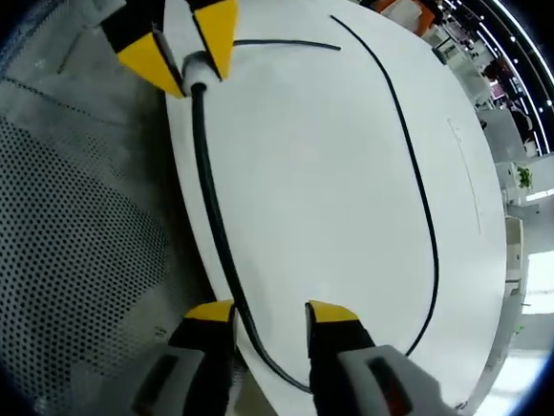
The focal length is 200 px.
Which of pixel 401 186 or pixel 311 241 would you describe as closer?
pixel 311 241

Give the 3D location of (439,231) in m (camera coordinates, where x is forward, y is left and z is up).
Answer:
(0.235, -0.251, -0.034)

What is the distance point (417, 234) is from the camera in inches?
8.50

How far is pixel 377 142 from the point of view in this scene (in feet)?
0.71

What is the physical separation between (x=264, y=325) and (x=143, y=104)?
24.4 cm

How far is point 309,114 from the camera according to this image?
0.19m

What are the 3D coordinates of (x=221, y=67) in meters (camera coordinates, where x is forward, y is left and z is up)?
(0.086, 0.029, 0.075)

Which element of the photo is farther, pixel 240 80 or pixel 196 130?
pixel 240 80

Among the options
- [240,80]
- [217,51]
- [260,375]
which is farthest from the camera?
[240,80]

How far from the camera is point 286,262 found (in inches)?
6.39

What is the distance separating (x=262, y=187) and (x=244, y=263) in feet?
0.21

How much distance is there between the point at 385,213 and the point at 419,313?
0.525ft

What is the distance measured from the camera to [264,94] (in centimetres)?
18.3

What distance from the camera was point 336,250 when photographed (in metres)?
0.18

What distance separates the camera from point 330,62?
222mm

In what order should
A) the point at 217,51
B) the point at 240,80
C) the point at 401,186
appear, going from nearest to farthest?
1. the point at 217,51
2. the point at 240,80
3. the point at 401,186

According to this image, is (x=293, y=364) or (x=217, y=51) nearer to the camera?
(x=217, y=51)

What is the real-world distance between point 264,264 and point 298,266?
0.098ft

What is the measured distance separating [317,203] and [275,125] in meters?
0.08

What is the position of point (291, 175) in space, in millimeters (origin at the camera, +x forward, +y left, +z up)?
(176, -13, 29)

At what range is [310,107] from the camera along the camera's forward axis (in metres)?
0.20

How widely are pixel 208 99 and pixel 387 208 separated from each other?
0.717 ft

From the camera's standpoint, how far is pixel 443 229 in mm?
240
